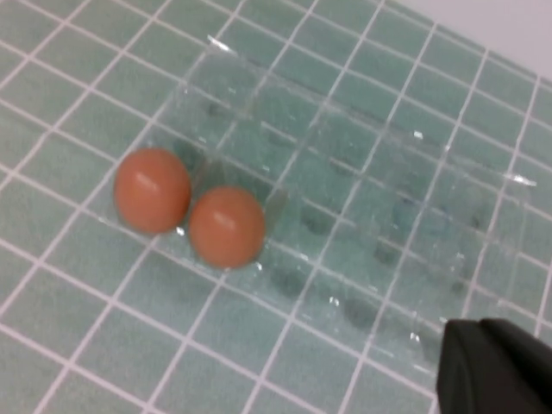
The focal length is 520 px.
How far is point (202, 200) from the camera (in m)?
0.288
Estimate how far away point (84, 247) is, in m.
0.313
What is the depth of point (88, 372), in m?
0.285
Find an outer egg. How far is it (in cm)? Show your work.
Pixel: (153, 191)
Endpoints: (152, 147), (152, 234)
Size in the image = 234 - 147 = 87 px
True size: about 4.9 cm
Depth = focal length * true size / size in the image = 520 * 4.9 / 87 = 29.3 cm
